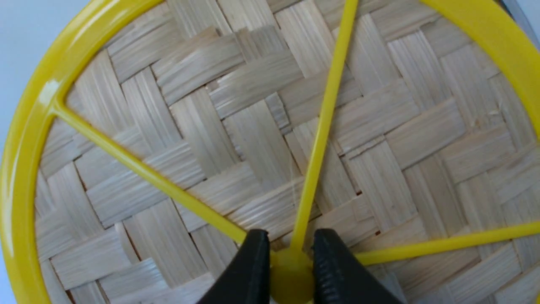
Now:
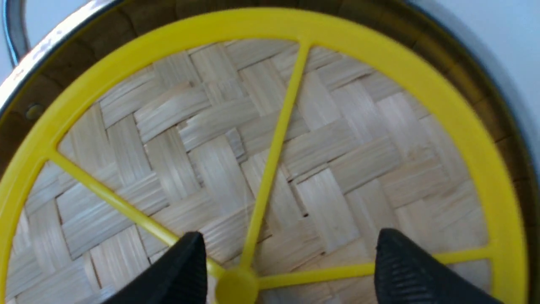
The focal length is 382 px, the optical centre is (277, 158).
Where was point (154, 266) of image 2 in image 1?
on the gripper
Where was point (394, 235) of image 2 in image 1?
on the gripper
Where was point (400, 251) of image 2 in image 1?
on the gripper
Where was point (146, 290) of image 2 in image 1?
on the gripper
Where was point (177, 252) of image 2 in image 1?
on the gripper
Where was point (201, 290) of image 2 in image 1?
on the gripper
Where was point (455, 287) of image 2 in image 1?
on the gripper
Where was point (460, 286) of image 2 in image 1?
on the gripper
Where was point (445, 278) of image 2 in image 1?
on the gripper
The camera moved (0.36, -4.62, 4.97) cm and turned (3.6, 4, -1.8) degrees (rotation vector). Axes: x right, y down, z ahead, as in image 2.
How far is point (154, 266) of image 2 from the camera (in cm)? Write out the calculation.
Match in image 1: it moves with the camera, so can't triangulate
Depth ≈ 9.2 cm
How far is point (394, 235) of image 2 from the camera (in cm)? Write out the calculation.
Match in image 1: it moves with the camera, so can't triangulate
Depth ≈ 10.8 cm
